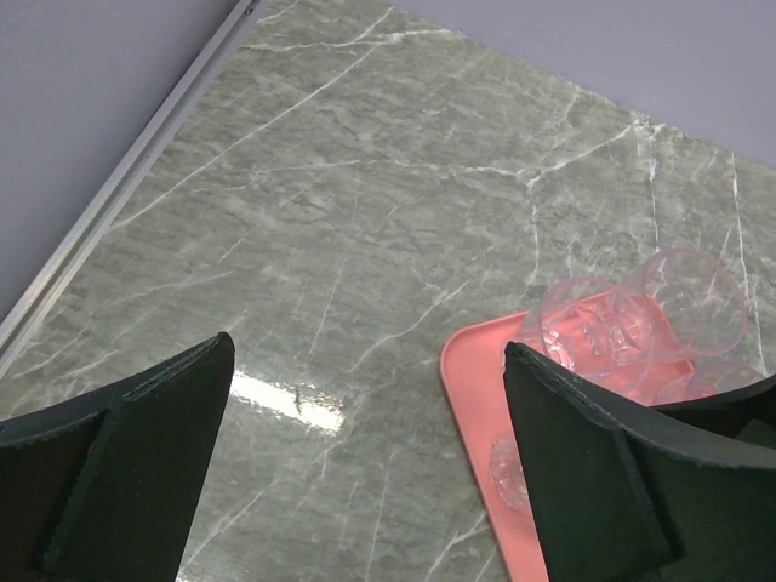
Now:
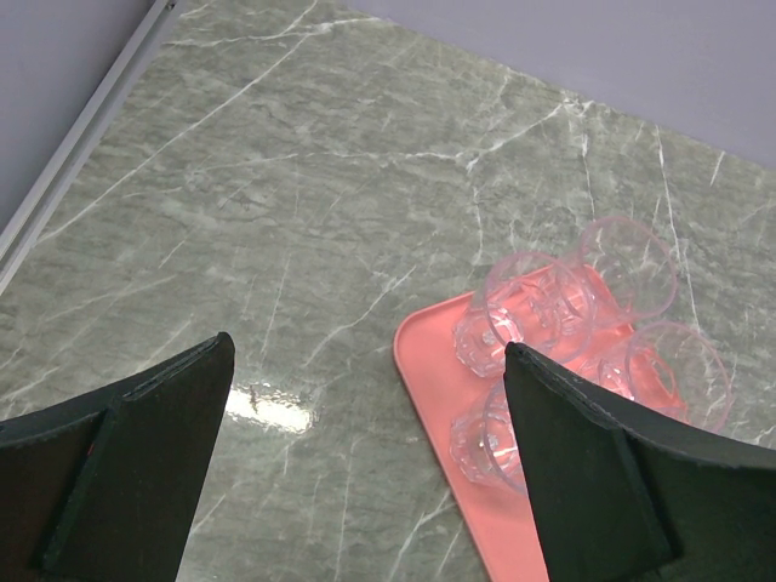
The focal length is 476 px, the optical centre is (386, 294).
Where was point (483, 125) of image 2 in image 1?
[547, 143]
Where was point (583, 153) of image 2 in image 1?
[651, 177]
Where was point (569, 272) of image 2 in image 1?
[628, 300]
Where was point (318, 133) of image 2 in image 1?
[381, 142]
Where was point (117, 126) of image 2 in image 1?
[190, 124]
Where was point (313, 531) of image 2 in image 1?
[345, 538]
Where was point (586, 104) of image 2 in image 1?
[657, 127]
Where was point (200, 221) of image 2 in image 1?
[261, 220]
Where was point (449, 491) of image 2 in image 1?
[484, 513]
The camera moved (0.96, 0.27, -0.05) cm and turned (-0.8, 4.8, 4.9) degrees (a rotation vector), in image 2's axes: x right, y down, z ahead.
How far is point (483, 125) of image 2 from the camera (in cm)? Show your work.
In image 1: (547, 143)
Lens distortion: small
With the camera's turn undone = (547, 143) rotated by (0.8, -4.8, -4.9) degrees = (491, 128)
Parallax in x = 491 - 483 = 8 px, too small to triangulate
Depth by eye: about 50.2 cm
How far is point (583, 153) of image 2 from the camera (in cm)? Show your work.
In image 1: (651, 177)
Lens distortion: small
With the camera's turn undone = (651, 177) rotated by (0.8, -4.8, -4.9) degrees = (591, 155)
Parallax in x = 591 - 583 = 8 px, too small to triangulate
Depth by eye: about 51.9 cm
